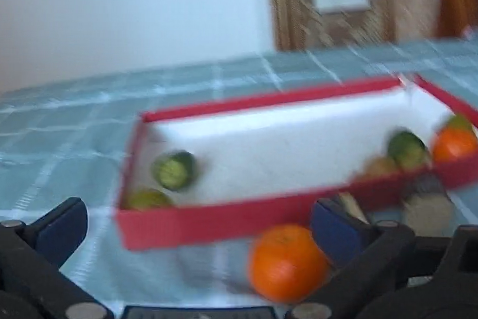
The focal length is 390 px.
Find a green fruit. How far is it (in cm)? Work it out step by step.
Position in the image: (174, 170)
Opposite edges: (153, 176), (196, 166)
Size in the image = √((196 - 153)² + (176 - 166)²) = 44 px
Physical size ≈ 3.6 cm
Depth = focal length × physical size / size in the image = 390 × 3.6 / 44 = 31.9 cm
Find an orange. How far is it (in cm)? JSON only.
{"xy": [451, 144], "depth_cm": 25.4}
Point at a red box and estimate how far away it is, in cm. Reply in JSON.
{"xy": [265, 125], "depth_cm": 40.6}
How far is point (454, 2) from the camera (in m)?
0.98
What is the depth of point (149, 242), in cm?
24.1
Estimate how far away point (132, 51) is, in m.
0.95
